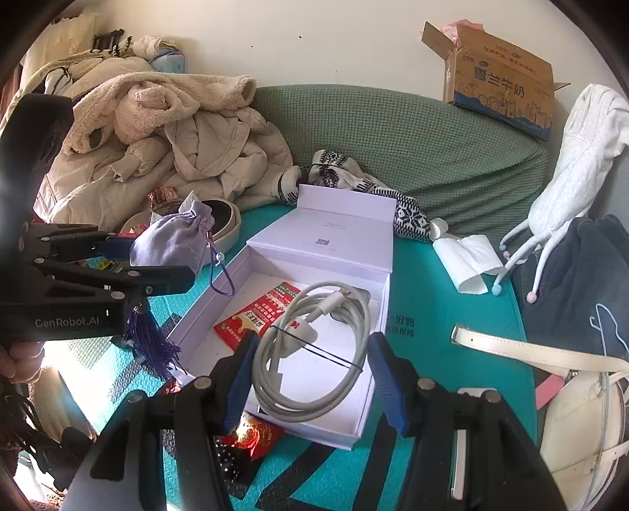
Point to a red packet, then give the depth in centimeters. Answer: (260, 314), 31.9 cm
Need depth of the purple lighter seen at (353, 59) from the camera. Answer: I'd need a view that shows the purple lighter, and this one doesn't.
Give a pixel on any box lid, and its distance along the optical axis in centimeters. Answer: (334, 232), 42.3 cm
